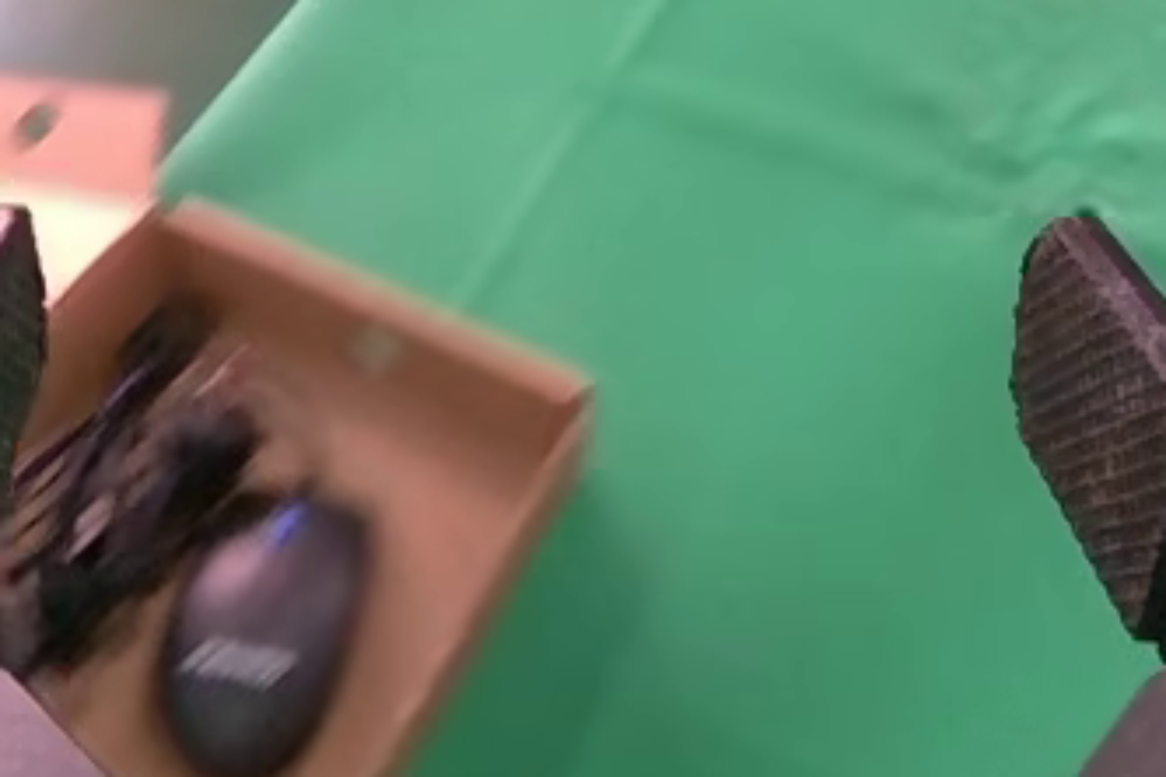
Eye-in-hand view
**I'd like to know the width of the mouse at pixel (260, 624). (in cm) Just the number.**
5.6

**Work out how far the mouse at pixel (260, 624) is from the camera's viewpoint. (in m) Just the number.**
0.481

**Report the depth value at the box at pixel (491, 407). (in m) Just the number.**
0.547

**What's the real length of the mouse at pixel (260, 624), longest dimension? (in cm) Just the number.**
9.4

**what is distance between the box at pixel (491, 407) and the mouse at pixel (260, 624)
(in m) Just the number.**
0.116

